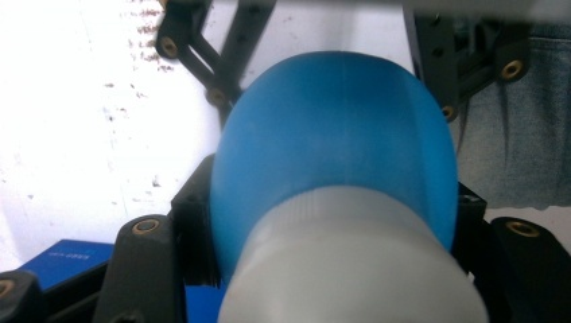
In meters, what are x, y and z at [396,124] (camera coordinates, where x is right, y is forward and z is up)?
(0.030, 0.078, 0.010)

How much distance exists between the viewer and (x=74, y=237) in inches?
13.16

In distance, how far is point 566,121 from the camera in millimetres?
303

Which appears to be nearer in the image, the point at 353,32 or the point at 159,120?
the point at 353,32

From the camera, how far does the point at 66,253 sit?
12.27 inches

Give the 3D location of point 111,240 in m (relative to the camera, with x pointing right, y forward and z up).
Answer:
(-0.197, 0.329, -0.090)

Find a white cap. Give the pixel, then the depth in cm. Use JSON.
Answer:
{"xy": [350, 268], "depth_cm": 5.1}

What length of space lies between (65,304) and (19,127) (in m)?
0.315

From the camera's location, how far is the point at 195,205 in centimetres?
8.7

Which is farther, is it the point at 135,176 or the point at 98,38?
the point at 135,176

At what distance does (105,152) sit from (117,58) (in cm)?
9.5

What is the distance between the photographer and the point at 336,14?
0.225m

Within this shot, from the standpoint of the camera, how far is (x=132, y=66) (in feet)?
0.849

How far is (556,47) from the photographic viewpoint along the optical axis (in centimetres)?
28.2

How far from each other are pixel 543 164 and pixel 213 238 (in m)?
0.392

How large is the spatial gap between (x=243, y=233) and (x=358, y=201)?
1.33 inches

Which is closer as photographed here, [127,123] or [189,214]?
[189,214]

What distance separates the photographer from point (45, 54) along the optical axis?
265mm
